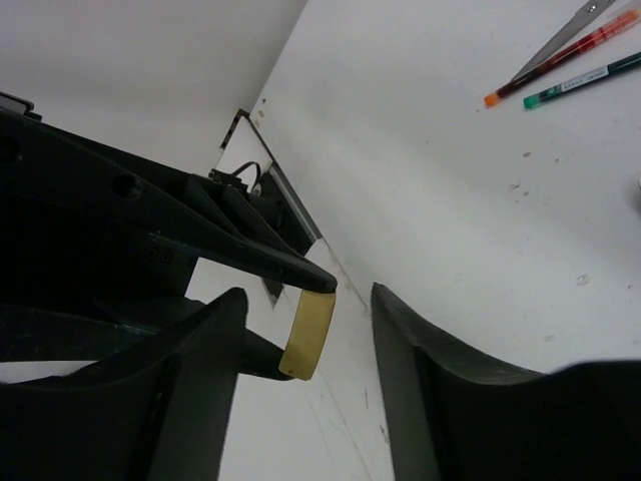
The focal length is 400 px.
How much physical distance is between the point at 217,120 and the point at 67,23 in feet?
0.897

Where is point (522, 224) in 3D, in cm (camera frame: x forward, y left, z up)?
(30.7, -15.6, 1.4)

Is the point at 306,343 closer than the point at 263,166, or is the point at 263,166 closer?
the point at 306,343

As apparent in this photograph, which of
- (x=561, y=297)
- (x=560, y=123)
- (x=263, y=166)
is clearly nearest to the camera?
(x=561, y=297)

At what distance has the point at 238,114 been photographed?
0.781 meters

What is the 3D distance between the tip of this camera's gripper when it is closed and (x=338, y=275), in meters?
0.315

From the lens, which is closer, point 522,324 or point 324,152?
point 522,324

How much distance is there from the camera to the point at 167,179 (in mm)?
166

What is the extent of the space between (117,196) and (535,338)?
28.2 centimetres

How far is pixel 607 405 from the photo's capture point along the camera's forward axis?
0.032m

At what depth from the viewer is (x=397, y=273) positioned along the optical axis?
396mm

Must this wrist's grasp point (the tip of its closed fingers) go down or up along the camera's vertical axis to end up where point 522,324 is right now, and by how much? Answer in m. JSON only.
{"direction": "down", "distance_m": 0.041}

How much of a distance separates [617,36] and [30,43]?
0.738 meters

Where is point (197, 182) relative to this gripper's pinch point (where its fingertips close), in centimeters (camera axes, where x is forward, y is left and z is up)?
(2.7, 5.0, 4.6)

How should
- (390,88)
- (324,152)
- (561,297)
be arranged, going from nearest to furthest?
1. (561,297)
2. (390,88)
3. (324,152)

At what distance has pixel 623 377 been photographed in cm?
3.4

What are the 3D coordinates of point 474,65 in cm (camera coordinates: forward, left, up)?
(37.2, -14.4, 16.8)

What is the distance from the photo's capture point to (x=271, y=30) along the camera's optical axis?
0.705m

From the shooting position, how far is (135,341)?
14.2cm

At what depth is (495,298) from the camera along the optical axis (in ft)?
1.024

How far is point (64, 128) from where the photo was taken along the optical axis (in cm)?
68.3

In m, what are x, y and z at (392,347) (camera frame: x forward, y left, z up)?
(0.087, -0.015, -0.023)

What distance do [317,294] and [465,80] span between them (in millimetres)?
322

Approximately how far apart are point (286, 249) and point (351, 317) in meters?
0.279

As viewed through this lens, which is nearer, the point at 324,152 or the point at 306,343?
the point at 306,343

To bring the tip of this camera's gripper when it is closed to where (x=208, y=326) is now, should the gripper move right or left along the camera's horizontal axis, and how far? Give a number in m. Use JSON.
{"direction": "left", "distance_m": 0.024}
